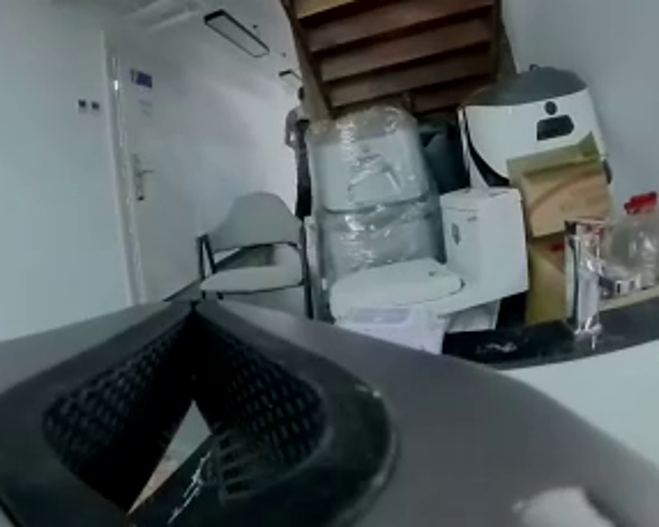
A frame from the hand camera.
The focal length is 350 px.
Compute the depth of pixel (132, 65) in camera coordinates. Answer in a sentence.
It's about 2.05 m away.
Work out how far pixel (79, 272) is from the camera's viewpoint. Tell me briefly.
About 1.79 m.
Along the viewing direction, how far away is pixel (187, 118)? Tell me briefly.
2.76 m.
Depth reading at pixel (243, 95)? Tell me briefly.
Maybe 3.82 m.
